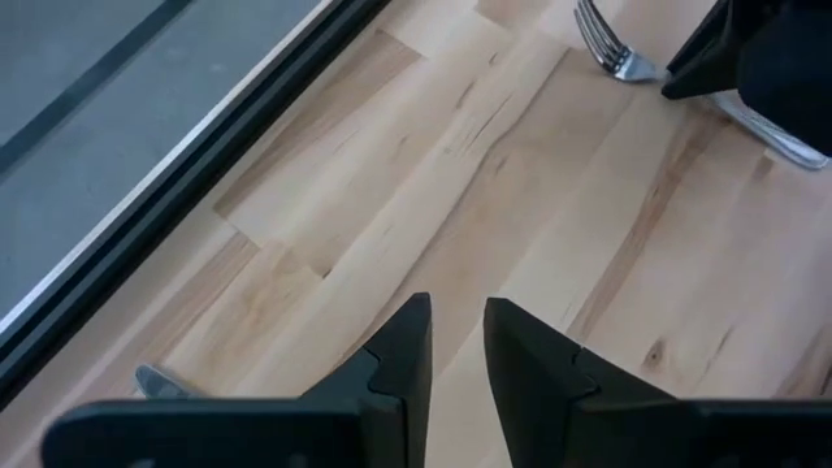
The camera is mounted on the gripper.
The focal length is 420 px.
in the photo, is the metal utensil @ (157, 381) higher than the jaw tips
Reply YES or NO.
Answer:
NO.
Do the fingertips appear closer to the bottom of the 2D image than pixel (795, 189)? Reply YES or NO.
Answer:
YES.
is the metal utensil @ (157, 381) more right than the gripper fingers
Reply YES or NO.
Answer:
NO
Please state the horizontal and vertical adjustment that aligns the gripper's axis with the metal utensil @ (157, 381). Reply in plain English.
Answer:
Aligning the claw with the metal utensil @ (157, 381) in the end effector's frame takes 15.9 cm to the left and 10.2 cm down.
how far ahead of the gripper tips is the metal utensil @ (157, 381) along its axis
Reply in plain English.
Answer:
Depth-wise, along the approach, the metal utensil @ (157, 381) lies in front of the fingers by 9.7 cm.
